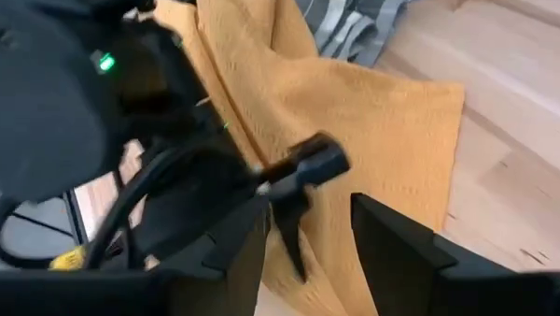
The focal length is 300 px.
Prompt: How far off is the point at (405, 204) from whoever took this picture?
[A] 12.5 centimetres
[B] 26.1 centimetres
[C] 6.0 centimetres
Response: [B] 26.1 centimetres

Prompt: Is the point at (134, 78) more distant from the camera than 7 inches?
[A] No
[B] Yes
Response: [A] No

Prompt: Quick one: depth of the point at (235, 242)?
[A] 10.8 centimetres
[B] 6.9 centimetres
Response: [B] 6.9 centimetres

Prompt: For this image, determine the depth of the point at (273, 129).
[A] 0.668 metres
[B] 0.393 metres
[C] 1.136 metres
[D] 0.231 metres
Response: [D] 0.231 metres

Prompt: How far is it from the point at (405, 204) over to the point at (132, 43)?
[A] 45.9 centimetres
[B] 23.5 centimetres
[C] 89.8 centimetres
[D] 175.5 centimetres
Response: [B] 23.5 centimetres

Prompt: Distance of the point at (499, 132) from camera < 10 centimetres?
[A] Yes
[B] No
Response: [B] No

